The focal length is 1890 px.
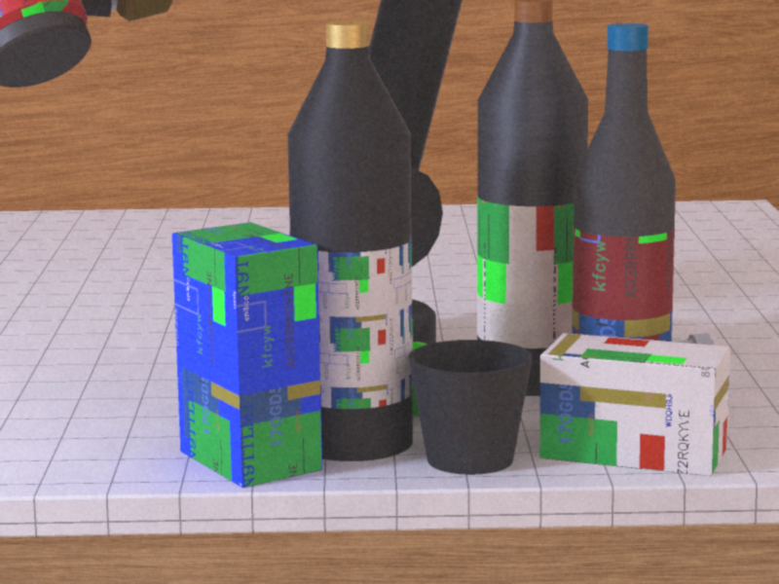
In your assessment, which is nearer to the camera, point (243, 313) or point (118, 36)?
point (243, 313)

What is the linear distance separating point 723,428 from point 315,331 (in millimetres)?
305

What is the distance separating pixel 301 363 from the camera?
132.1 centimetres

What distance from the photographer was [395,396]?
137.0cm

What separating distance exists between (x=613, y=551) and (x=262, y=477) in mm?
2393

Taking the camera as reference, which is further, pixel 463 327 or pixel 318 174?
pixel 463 327

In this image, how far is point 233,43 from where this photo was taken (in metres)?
4.112

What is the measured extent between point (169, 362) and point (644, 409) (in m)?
0.468

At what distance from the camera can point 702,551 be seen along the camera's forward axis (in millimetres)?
3624

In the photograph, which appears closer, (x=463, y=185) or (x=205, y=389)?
(x=205, y=389)

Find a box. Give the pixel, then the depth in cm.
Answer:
[635, 403], 133.4 cm

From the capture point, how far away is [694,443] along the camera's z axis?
4.352ft

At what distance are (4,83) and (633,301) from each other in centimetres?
48.9

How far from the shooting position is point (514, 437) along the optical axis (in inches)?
53.02

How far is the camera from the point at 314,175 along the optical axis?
1324 mm

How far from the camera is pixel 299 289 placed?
130.8cm

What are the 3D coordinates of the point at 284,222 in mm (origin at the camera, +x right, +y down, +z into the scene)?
(-121, -80, 2179)

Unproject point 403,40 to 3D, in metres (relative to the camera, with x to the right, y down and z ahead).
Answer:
(0.012, -0.211, 1.588)
